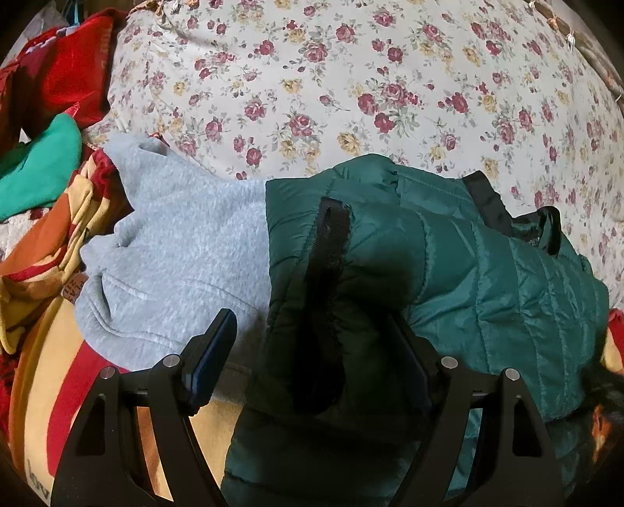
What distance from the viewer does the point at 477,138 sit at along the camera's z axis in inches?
8.04

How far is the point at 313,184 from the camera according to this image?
6.50 inches

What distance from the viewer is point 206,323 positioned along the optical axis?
0.455 ft

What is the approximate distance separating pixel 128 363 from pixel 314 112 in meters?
0.289

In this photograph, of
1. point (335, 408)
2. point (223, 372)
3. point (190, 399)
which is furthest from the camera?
point (223, 372)

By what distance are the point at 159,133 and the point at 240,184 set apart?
0.186m

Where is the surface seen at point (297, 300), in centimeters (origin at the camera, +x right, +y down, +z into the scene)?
(-0.6, 2.4, 12.7)

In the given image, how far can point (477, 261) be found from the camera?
0.122 meters

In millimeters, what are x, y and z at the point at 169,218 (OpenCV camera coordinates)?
(-140, -37, 212)

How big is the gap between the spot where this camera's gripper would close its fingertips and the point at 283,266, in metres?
0.034

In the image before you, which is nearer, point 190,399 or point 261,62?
point 190,399

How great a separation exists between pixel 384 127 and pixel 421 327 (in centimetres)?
20.7

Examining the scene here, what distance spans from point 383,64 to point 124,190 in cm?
33.6

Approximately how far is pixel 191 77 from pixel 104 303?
12.38 inches

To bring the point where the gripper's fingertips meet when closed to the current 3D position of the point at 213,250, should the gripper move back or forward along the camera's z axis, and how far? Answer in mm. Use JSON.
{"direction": "forward", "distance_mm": 46}

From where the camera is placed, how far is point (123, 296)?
16.5cm

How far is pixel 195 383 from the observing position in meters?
0.066

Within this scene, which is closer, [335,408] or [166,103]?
[335,408]

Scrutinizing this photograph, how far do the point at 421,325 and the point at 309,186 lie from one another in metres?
0.116

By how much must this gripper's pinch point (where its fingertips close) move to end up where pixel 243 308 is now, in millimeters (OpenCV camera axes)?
(-45, 1, 29)

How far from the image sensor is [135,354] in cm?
11.3

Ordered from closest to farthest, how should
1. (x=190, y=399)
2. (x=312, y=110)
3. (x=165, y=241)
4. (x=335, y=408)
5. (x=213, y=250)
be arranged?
(x=190, y=399) < (x=335, y=408) < (x=213, y=250) < (x=165, y=241) < (x=312, y=110)

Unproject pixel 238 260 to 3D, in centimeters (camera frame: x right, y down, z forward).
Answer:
(-5.3, 0.4, 17.5)

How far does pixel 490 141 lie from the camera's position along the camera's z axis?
0.661ft

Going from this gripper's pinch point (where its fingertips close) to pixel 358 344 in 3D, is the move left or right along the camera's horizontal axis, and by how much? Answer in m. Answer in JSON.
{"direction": "right", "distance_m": 0.024}

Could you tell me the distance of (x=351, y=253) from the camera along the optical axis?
11.9 centimetres

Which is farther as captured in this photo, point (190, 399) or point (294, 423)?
point (294, 423)
